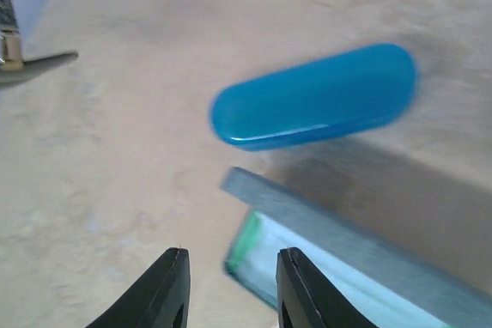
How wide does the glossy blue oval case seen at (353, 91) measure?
Roughly 5.9 centimeters.

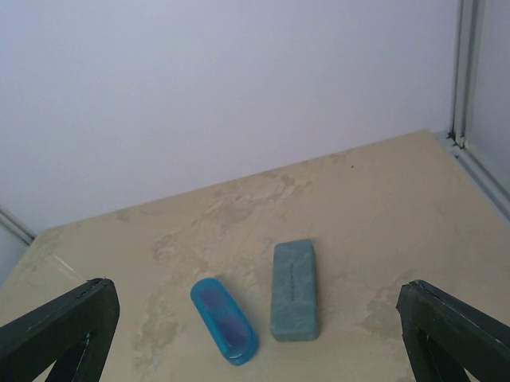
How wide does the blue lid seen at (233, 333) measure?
Roughly 5.5 centimeters.

